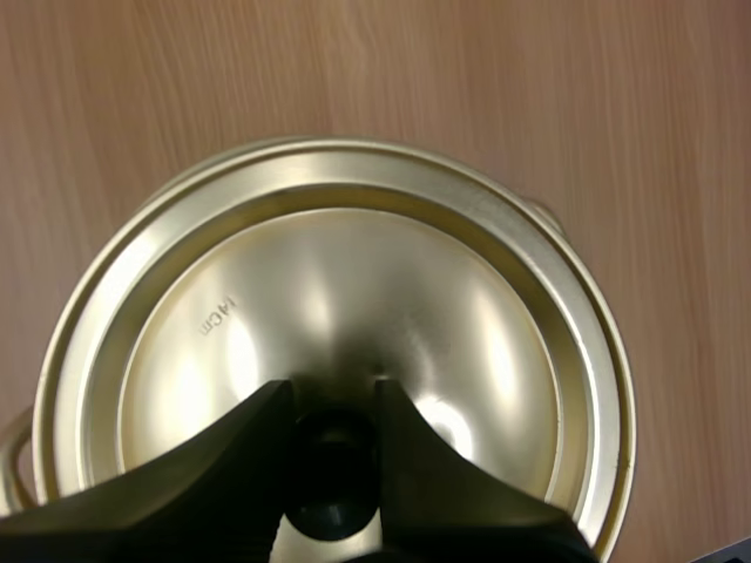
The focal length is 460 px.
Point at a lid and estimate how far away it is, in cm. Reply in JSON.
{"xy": [332, 264], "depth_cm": 13.8}
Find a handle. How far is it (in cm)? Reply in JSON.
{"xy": [21, 422], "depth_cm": 20.8}
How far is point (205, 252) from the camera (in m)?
0.136
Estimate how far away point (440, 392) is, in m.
0.142
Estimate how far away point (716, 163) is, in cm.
33.6
